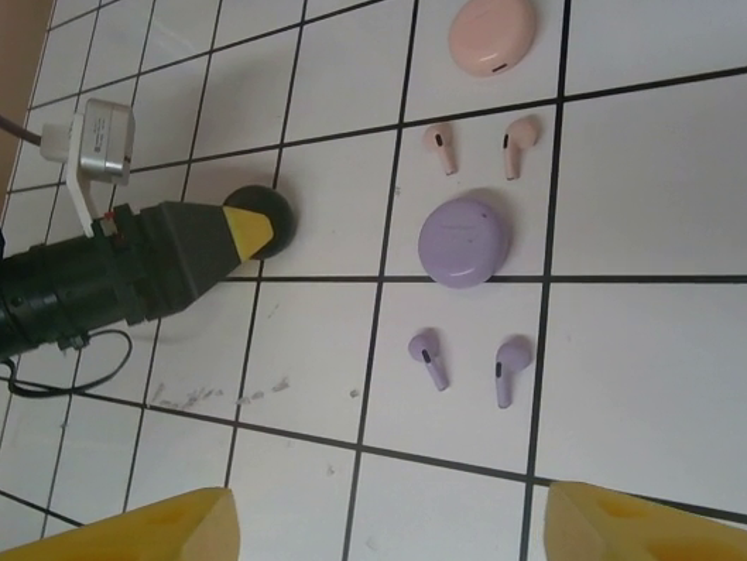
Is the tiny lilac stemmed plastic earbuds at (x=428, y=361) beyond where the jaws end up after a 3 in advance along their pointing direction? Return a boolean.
True

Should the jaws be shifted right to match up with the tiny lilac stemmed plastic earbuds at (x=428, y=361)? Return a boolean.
True

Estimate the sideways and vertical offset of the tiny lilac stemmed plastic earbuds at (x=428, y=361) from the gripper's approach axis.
1.0 in to the right; 3.4 in down

